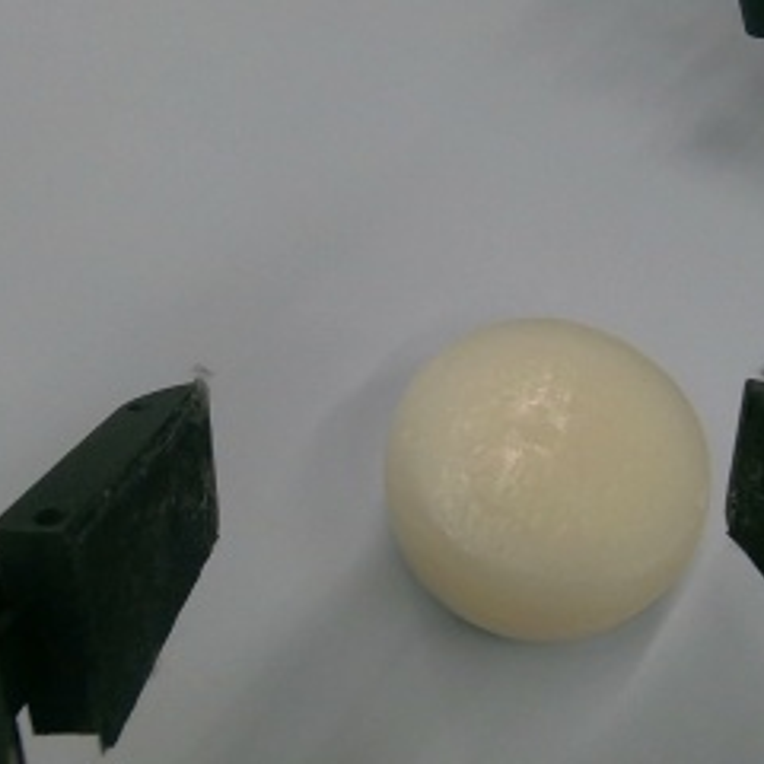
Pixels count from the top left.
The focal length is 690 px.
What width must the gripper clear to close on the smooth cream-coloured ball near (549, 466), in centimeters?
6.2 centimeters

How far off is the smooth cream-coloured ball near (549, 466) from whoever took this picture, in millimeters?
129 millimeters

